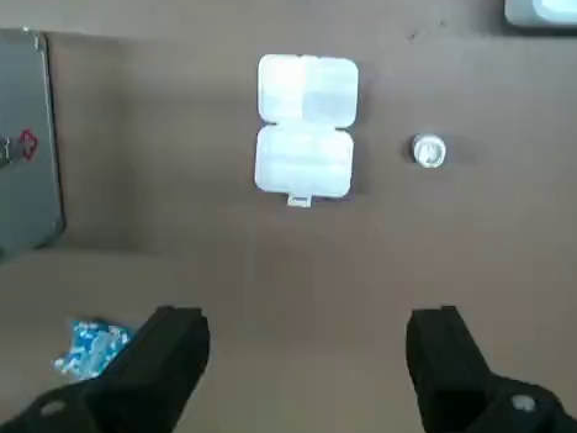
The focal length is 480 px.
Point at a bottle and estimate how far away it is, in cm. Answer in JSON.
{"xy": [429, 151], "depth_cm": 50.7}
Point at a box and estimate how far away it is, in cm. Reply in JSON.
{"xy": [305, 126], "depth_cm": 53.9}
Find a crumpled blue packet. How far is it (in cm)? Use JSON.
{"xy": [89, 346], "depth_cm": 61.2}
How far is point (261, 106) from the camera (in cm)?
53.6
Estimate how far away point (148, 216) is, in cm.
59.4
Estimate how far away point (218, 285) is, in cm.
60.8
